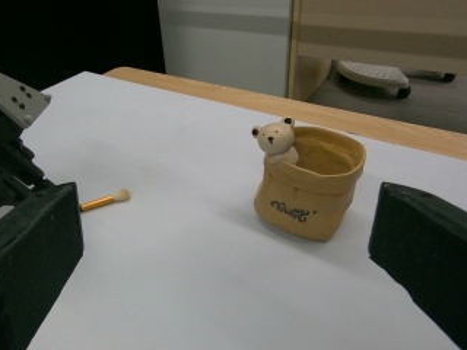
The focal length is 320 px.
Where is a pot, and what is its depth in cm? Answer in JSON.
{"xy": [310, 180], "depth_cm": 23.7}
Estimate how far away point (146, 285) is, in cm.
26.1
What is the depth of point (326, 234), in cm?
26.7
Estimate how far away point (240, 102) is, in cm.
54.0
